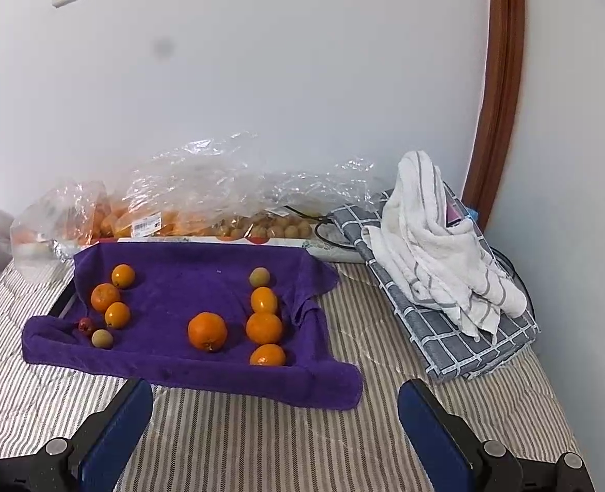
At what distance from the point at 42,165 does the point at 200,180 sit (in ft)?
1.24

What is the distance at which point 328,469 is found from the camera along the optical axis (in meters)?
0.23

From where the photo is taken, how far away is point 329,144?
0.56 m

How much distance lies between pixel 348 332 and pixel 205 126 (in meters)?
0.41

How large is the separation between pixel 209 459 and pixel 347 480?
0.403ft

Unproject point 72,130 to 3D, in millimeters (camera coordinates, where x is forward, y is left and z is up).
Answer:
(465, 429, 244)

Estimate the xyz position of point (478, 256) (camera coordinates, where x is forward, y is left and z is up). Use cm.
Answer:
(37.3, -23.3, -0.7)

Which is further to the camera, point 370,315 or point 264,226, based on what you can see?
point 264,226

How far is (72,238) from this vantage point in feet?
1.41

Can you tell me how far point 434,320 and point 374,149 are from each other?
345mm

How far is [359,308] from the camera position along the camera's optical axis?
0.40 meters

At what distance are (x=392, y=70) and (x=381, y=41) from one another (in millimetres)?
58

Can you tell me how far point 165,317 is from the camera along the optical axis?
0.35 meters

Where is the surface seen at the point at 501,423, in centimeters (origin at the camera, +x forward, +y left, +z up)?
(26.3, -22.9, -18.4)

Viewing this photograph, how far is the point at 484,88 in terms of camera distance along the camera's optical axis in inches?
19.99

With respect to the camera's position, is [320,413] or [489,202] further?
[489,202]

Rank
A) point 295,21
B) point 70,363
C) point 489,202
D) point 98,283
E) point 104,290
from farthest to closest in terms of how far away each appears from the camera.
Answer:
point 489,202, point 295,21, point 98,283, point 104,290, point 70,363

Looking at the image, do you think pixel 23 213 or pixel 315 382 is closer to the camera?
pixel 315 382

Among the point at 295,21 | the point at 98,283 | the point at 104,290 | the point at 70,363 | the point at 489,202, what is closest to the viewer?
the point at 70,363

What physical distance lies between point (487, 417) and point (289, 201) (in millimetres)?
396

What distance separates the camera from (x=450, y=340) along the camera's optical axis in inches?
12.99

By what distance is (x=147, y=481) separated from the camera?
191 millimetres

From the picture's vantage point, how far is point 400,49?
0.47 metres
